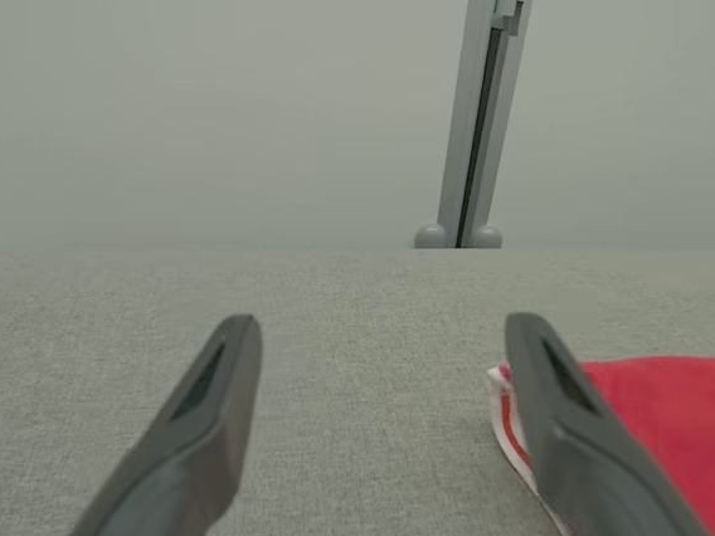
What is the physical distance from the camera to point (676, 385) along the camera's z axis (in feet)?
0.709

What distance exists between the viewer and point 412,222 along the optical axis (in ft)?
2.482

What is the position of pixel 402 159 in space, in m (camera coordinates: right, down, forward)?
(0.053, -0.126, 0.716)

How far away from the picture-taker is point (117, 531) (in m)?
0.066

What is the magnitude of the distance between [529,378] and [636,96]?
72.1 centimetres

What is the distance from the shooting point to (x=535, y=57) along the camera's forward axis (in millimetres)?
675

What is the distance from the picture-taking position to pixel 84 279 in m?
0.364

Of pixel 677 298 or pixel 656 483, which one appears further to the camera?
pixel 677 298

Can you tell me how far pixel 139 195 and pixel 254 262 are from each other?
359 millimetres

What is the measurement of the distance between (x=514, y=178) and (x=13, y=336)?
0.583 meters

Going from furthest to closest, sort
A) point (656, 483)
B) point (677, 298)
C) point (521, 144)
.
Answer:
point (521, 144)
point (677, 298)
point (656, 483)

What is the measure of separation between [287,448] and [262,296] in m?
0.126

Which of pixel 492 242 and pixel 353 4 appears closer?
pixel 353 4

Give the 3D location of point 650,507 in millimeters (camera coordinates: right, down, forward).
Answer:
(32, 27, 65)

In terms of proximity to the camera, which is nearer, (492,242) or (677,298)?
(677,298)

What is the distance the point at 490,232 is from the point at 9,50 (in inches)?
21.78

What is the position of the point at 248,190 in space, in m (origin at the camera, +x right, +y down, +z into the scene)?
(-0.122, -0.088, 0.713)

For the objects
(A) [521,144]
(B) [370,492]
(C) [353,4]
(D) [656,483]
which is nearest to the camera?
(D) [656,483]

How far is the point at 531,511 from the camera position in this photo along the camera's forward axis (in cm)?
21.8

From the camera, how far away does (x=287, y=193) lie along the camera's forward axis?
2.363 feet

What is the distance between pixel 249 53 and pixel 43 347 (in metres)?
0.432

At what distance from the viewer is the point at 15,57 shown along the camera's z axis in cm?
62.0

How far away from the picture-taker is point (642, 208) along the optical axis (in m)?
0.779
